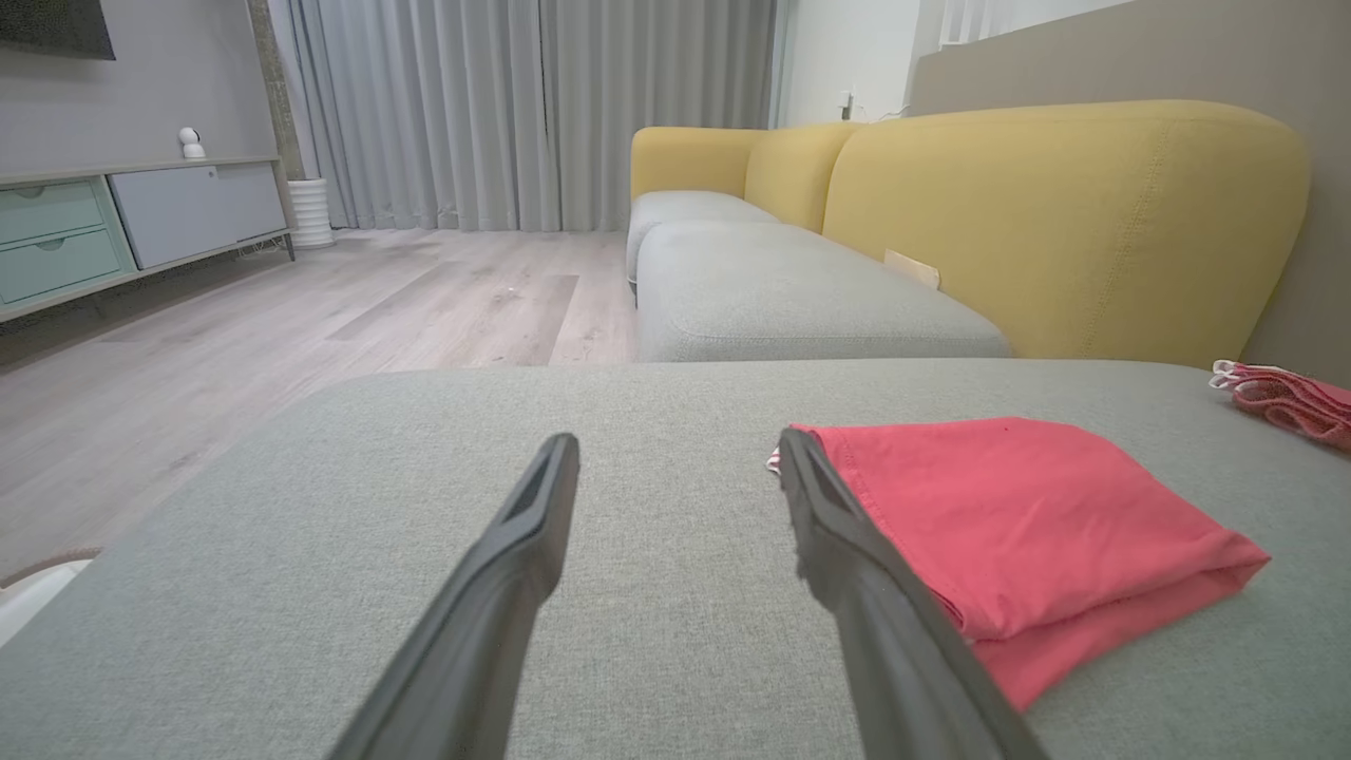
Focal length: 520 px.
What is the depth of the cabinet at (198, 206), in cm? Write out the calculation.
True span ≈ 32.0 cm
Edge pixels: (189, 166), (208, 250)
Span in pixels = sqrt((208 - 189)^2 + (250 - 166)^2) = 86 px
Distance from the camera = focal length * true span / span in pixels = 520 * 32.0 / 86 = 193.5 cm
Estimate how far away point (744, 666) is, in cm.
22.4
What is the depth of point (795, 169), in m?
1.900
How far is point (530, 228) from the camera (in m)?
3.697
